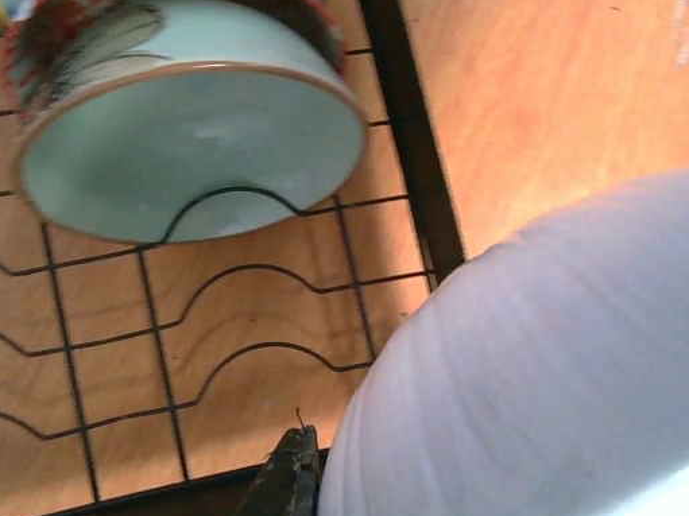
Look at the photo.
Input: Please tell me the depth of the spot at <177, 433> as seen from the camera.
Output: I'd estimate 24.1 cm.
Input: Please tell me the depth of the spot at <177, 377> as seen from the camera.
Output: I'd estimate 24.5 cm.
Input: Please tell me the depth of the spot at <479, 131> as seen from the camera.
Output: I'd estimate 27.4 cm.
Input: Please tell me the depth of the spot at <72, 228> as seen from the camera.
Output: I'd estimate 19.8 cm.
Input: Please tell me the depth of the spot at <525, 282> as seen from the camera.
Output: I'd estimate 6.4 cm.
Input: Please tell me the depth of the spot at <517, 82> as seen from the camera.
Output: I'd estimate 27.9 cm.
